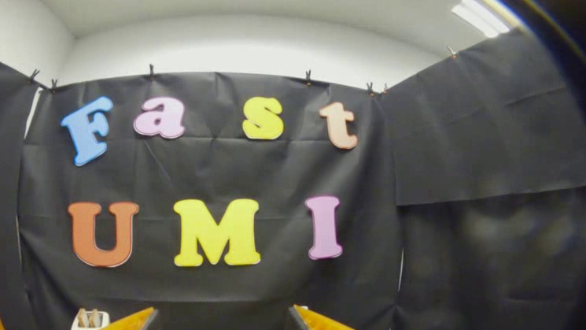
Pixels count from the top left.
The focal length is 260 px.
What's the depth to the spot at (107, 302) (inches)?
Around 24.9 in.
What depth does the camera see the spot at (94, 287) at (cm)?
Around 63.2 cm.
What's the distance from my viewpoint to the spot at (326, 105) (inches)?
Around 54.7 in.
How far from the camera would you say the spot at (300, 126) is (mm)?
Around 1283 mm.
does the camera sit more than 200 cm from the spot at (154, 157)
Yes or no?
No.
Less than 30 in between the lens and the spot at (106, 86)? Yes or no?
No.
